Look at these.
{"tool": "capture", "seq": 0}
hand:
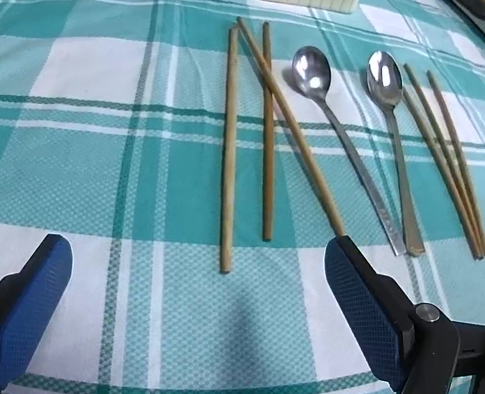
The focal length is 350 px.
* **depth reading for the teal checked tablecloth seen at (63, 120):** 20.2 centimeters
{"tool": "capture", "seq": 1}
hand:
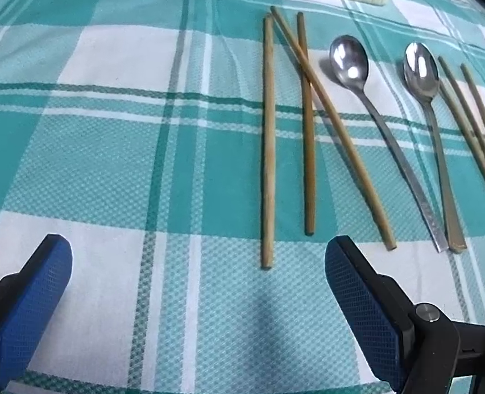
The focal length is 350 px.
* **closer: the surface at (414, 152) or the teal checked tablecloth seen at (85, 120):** The teal checked tablecloth seen at (85, 120)
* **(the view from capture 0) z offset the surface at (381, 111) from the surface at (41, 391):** 17.1 centimeters
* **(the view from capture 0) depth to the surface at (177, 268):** 17.2 centimeters
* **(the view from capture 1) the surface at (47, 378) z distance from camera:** 11.5 centimeters
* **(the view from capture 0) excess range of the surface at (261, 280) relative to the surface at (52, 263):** 8.1 centimeters
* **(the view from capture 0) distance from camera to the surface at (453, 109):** 33.0 centimeters
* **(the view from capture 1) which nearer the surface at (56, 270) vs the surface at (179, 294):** The surface at (56, 270)
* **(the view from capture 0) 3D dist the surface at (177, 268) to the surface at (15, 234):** 8.7 centimeters
